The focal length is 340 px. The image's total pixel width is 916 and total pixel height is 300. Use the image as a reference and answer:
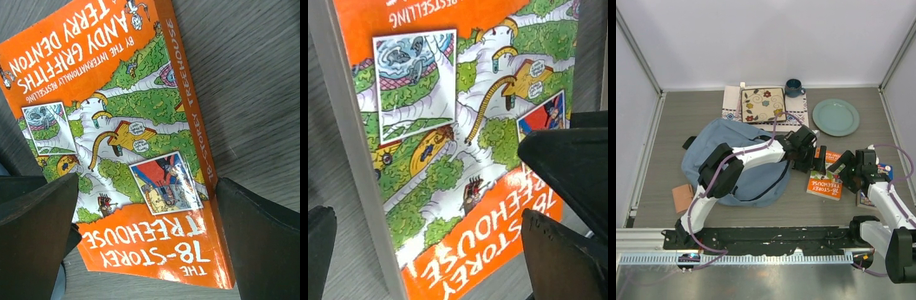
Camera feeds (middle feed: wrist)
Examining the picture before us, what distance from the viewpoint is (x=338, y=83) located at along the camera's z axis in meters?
0.124

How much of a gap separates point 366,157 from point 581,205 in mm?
85

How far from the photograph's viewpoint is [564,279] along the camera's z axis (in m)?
0.101

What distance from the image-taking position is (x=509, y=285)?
28.3cm

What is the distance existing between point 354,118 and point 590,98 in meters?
0.193

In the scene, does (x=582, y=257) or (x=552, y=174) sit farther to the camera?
(x=552, y=174)

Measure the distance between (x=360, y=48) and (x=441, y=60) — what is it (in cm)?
3.4

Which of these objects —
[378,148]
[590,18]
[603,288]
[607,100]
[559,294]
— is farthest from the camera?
[607,100]

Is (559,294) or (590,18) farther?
(590,18)

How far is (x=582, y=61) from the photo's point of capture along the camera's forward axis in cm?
23.6

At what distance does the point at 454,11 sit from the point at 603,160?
3.10 inches

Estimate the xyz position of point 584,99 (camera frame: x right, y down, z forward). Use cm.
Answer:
(9.1, -3.6, 25.4)

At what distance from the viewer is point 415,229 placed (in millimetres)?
156

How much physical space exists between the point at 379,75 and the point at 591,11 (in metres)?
0.165

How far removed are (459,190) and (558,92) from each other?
0.078m

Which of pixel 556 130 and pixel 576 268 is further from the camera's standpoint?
pixel 556 130

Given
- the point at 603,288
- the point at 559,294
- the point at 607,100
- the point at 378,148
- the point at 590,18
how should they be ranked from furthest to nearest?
1. the point at 607,100
2. the point at 590,18
3. the point at 378,148
4. the point at 559,294
5. the point at 603,288

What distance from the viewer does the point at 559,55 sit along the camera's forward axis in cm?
18.0

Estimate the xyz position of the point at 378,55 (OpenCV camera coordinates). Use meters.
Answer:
(-0.027, -0.032, 0.116)

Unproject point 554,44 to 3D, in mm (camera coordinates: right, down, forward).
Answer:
(48, -52, 175)

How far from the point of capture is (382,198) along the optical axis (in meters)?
0.137

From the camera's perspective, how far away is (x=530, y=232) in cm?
13.5

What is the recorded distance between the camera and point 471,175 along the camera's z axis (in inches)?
6.60
